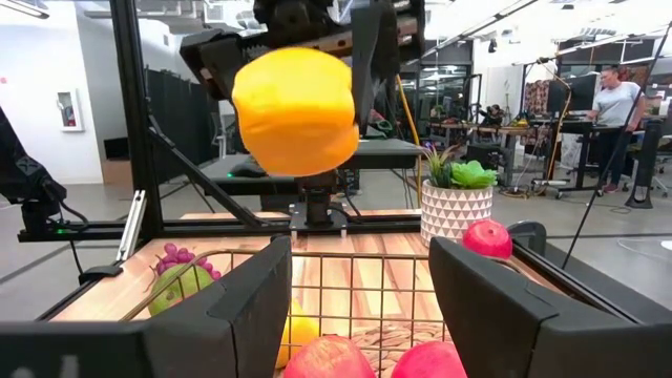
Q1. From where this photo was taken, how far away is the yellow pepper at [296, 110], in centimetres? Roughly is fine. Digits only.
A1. 18

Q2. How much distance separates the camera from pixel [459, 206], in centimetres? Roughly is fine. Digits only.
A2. 61

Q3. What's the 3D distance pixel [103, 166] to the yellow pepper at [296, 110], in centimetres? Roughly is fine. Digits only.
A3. 546

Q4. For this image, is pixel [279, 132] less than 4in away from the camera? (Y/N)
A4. N

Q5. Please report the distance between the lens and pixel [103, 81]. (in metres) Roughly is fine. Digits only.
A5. 4.58

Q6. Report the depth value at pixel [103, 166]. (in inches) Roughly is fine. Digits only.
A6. 182

